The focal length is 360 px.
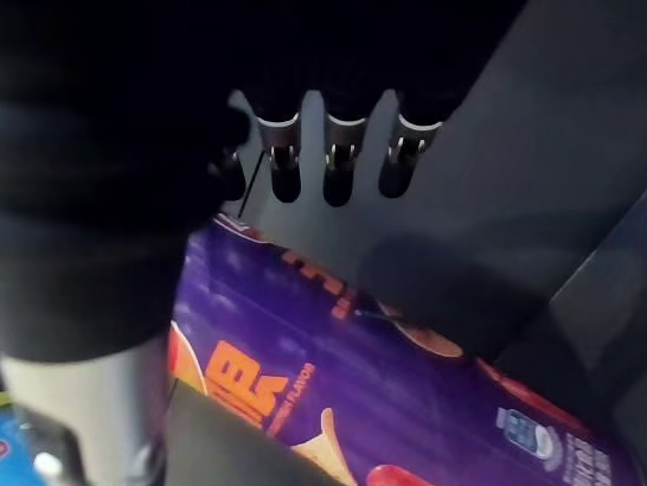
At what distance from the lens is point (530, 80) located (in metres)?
0.198

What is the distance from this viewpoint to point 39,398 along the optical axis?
0.055 m

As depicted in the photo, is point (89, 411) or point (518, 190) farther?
point (518, 190)

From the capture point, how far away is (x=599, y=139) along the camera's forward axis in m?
0.196

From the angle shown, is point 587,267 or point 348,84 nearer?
point 348,84

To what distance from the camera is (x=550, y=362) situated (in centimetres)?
17.4

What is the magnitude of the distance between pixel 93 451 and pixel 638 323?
0.177m

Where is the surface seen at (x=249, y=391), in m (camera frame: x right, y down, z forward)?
(-0.020, 0.041, 0.094)

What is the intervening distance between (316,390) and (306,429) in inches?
0.46

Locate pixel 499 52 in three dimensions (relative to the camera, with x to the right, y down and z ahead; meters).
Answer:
(0.089, -0.097, 0.199)

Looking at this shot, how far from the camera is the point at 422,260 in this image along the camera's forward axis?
230mm

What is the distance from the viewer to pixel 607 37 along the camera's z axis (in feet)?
0.614

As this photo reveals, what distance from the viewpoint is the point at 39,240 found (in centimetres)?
4.4

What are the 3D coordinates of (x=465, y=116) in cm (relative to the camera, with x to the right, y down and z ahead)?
(7.6, -6.8, 20.9)

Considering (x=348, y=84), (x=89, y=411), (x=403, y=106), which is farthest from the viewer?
(x=403, y=106)

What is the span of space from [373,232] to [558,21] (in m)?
0.136

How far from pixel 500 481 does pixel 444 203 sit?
158mm

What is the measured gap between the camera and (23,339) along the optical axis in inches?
1.95

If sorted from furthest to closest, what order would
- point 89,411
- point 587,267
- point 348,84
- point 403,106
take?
point 587,267, point 403,106, point 348,84, point 89,411

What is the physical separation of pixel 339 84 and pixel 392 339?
6.6cm

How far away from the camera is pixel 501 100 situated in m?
0.203

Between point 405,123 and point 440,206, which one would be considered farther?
point 440,206
